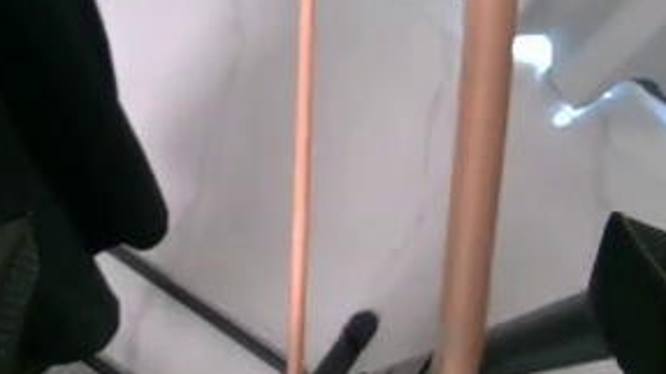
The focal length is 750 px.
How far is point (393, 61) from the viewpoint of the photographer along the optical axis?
3.966ft

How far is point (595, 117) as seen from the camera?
4.035ft

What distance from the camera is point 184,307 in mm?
1033

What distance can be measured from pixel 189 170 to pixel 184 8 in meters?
0.266

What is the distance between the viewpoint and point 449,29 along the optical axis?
4.116ft

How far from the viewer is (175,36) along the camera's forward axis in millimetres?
1163

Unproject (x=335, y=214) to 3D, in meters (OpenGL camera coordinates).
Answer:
(0.001, -0.043, -1.114)

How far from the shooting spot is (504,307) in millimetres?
1119

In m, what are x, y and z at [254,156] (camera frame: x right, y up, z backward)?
(-0.119, 0.043, -1.121)

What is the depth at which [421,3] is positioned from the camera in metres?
1.250

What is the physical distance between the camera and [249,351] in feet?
3.372

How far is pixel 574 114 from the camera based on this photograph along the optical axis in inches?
48.31

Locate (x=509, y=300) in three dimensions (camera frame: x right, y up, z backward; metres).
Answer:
(0.255, -0.169, -1.121)
